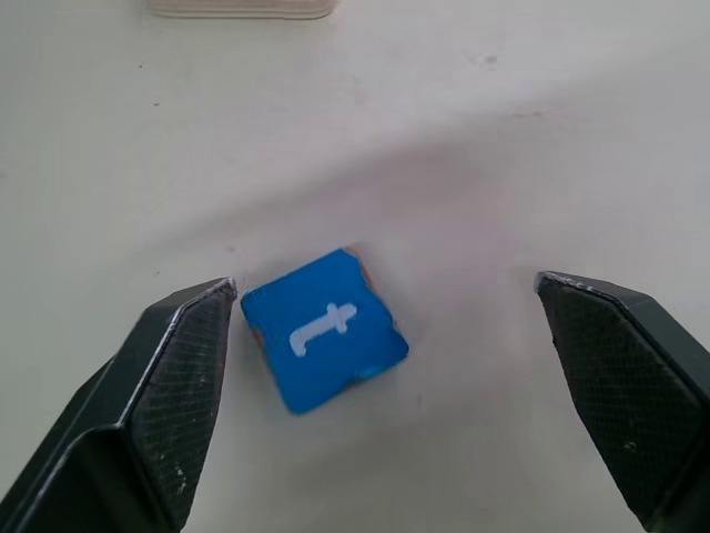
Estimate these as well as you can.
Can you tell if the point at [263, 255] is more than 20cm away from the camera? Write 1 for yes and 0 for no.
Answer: 0
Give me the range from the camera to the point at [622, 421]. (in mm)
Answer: The camera is 71mm from the point at [622, 421].
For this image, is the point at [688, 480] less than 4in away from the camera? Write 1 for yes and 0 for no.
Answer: 1
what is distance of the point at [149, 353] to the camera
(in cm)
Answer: Its depth is about 6cm.
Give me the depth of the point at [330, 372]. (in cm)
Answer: I'd say 9cm.
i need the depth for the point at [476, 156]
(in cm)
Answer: About 12cm.
